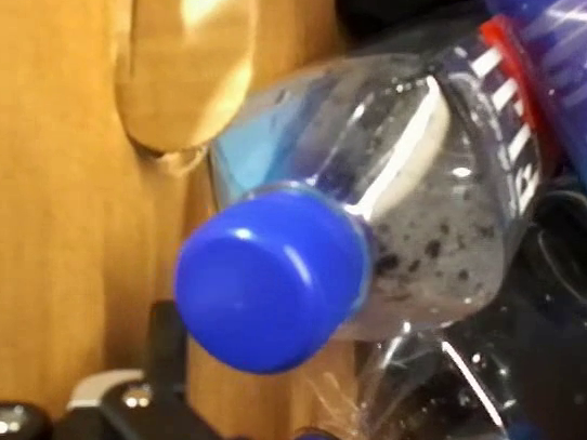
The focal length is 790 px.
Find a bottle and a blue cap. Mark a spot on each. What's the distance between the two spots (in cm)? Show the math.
Bottle: pixel (378, 164), depth: about 16.5 cm
Blue cap: pixel (273, 267), depth: about 13.5 cm
Difference in the image plane: about 3.2 cm
Depth difference = 16.5 - 13.5 = 3.0 cm
Straight-line distance = sqrt(difference in the image plane^2 + depth difference^2) = sqrt(3.2^2 + 3.0^2) = 4.4 cm
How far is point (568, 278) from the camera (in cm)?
22.5
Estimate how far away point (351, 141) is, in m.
0.166
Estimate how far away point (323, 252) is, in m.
0.138
